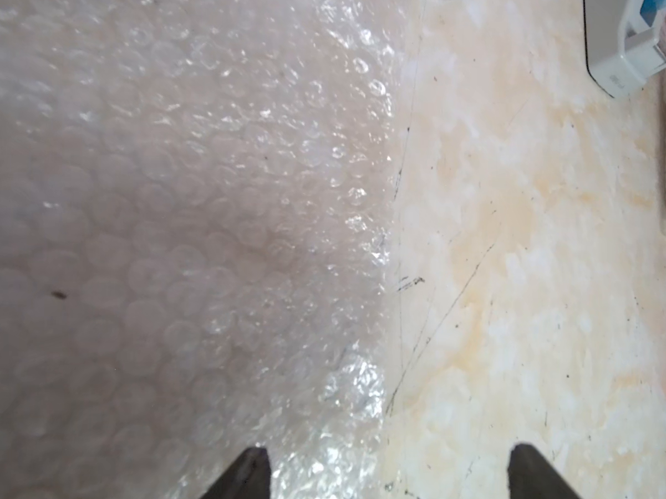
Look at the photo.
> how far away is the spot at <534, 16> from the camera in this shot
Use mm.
241 mm from the camera.
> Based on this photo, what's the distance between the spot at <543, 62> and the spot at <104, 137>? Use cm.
Somewhere around 26.0 cm.
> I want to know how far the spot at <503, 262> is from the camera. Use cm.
Roughly 19.4 cm from the viewpoint.
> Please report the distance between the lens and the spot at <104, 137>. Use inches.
That's 4.4 in.
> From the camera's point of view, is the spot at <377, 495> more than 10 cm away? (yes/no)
Yes
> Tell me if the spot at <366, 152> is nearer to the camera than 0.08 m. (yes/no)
No
